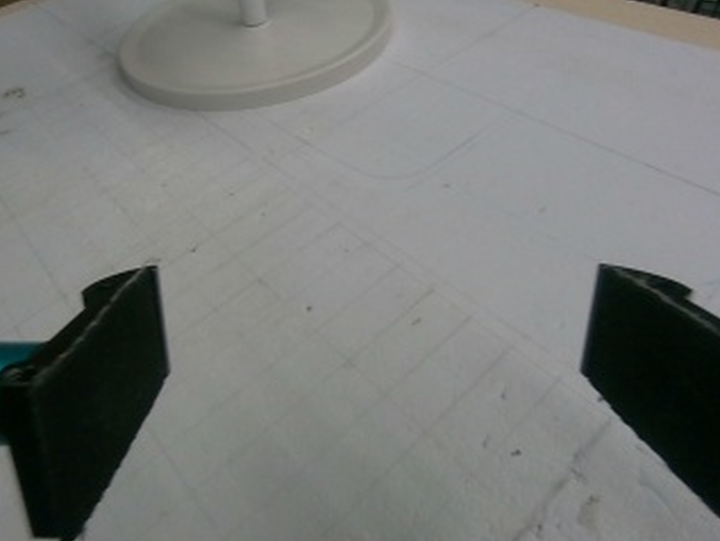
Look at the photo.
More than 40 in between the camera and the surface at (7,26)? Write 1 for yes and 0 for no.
0

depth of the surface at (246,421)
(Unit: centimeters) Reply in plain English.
The surface at (246,421) is at a depth of 17.5 cm.

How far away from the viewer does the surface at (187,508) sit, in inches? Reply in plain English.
Along the camera's viewing axis, the surface at (187,508) is 6.2 in out.

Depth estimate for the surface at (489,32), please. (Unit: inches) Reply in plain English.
From the lens, the surface at (489,32) is about 14.1 in away.

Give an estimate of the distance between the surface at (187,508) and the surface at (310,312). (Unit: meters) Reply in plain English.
The distance from the surface at (187,508) to the surface at (310,312) is 0.085 m.

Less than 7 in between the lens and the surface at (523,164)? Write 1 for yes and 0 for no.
0

